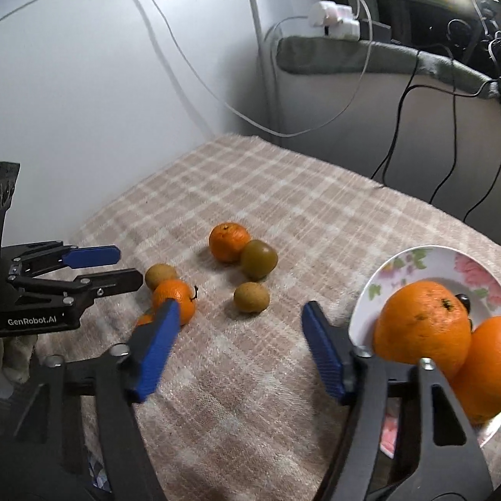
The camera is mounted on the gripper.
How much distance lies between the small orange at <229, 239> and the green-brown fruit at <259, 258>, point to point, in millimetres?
34 millimetres
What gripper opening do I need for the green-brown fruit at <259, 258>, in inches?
1.2 inches
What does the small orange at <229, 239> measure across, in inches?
1.3 inches
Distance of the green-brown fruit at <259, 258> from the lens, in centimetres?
19.7 centimetres
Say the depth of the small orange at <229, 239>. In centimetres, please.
21.2 centimetres
